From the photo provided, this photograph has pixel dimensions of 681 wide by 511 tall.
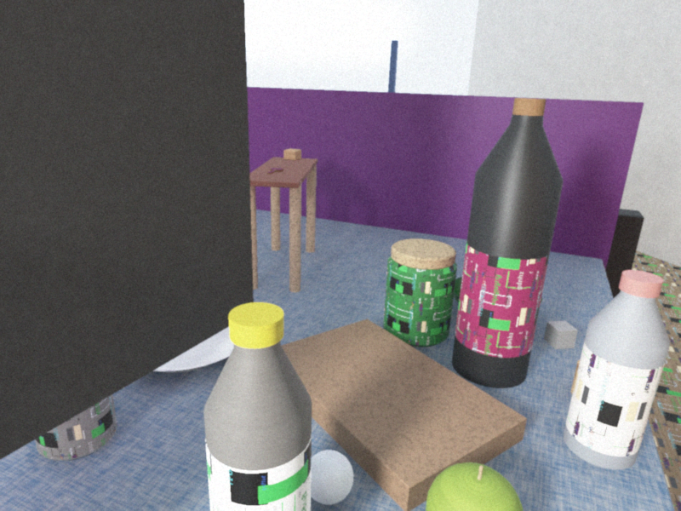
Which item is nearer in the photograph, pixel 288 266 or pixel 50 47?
pixel 50 47

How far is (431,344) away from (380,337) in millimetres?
74

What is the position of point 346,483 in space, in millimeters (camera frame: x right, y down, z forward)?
(4, 177, 375)

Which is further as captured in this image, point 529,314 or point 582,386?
point 529,314

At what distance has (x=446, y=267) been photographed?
600mm

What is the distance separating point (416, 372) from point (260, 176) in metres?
0.387

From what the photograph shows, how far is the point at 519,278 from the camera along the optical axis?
50.3 cm

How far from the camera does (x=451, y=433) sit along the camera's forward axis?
433mm

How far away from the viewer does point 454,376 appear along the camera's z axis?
0.521m

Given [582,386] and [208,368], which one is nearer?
[582,386]

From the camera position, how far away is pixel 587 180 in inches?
37.62

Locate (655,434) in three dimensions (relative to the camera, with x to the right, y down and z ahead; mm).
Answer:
(1023, 581, 1569)

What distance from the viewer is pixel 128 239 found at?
0.291m

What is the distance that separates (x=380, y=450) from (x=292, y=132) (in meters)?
0.903

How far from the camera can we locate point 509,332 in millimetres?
524

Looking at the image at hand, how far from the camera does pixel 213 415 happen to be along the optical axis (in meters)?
0.268

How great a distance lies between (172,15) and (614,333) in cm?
40.8
